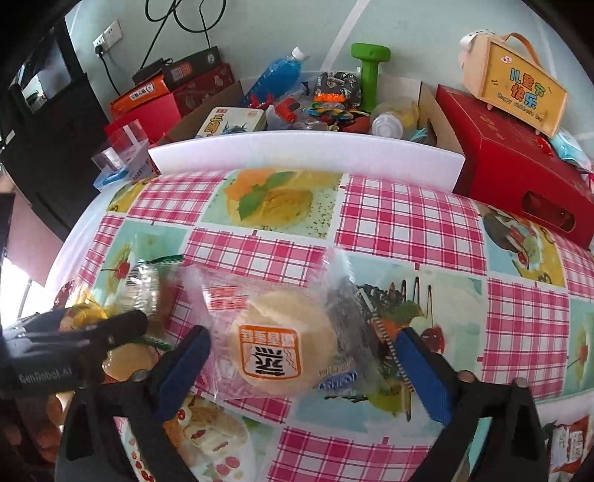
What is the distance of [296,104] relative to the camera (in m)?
0.32

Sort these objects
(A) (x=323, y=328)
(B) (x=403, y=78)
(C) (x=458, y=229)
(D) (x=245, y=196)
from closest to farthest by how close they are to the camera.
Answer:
(A) (x=323, y=328) < (C) (x=458, y=229) < (D) (x=245, y=196) < (B) (x=403, y=78)

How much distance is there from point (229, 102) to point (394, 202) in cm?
45.0

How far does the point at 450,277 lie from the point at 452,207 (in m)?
0.07

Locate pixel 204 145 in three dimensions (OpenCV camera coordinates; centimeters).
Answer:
(-11.7, -14.0, 23.3)

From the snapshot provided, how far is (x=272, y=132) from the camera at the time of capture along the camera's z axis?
0.672 ft

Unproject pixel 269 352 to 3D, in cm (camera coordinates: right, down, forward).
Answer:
(-1.4, 4.0, 9.5)

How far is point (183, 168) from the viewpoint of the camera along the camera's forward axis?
26.6 centimetres

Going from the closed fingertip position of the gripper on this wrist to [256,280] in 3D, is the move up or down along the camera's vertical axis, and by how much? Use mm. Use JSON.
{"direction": "up", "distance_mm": 23}

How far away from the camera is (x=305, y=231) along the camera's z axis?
17.3 centimetres

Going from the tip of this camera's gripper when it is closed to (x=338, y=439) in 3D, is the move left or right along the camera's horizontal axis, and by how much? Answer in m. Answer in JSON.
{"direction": "right", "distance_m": 0.021}

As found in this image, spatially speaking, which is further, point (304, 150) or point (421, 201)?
point (304, 150)

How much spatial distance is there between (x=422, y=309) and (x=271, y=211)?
139mm

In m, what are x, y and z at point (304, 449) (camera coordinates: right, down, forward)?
(0.002, 0.114, 0.104)

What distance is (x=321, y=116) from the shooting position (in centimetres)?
30.4

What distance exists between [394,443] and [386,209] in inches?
6.71

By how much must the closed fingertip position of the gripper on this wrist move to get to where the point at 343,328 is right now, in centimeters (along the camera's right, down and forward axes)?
(2.6, 0.6, 1.0)

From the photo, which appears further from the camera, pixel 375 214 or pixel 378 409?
pixel 375 214

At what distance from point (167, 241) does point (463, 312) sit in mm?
255

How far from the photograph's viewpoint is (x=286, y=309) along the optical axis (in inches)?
3.95

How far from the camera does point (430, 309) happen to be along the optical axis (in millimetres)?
134

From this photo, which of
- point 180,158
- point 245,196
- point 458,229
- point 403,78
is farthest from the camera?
point 403,78

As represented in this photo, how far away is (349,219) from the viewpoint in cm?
17.2

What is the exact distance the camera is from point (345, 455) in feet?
0.33

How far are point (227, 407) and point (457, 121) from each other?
16.91 inches

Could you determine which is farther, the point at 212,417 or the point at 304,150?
the point at 304,150

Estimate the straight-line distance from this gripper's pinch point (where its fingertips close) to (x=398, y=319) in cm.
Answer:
6.3
